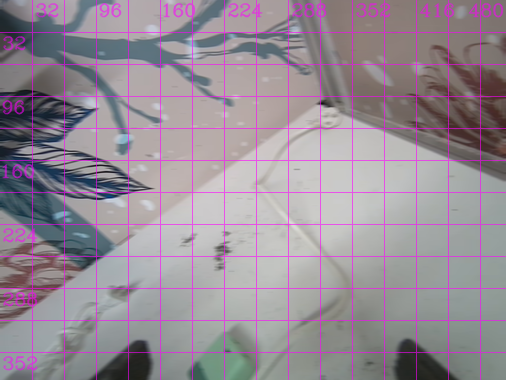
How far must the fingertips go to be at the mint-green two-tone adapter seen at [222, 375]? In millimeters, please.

approx. 139 mm

